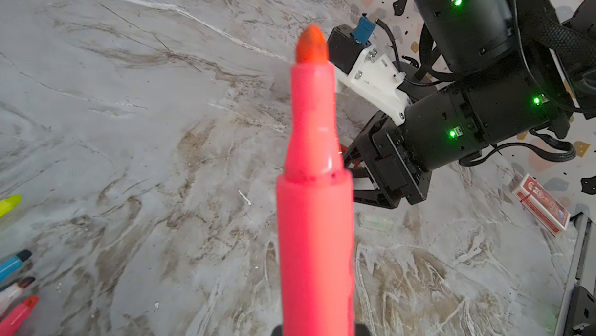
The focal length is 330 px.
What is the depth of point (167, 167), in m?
0.294
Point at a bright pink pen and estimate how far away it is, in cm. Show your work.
Position in the image: (313, 184)
Edge pixels: (278, 232), (353, 231)
Size in the image = √((353 − 278)² + (232 − 231)²) = 75 px
Real size ≈ 1.4 cm
Distance = focal length × real size ÷ size in the image = 330 × 1.4 ÷ 75 = 6.2 cm
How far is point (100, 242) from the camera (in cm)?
23.4
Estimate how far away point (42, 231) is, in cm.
22.3
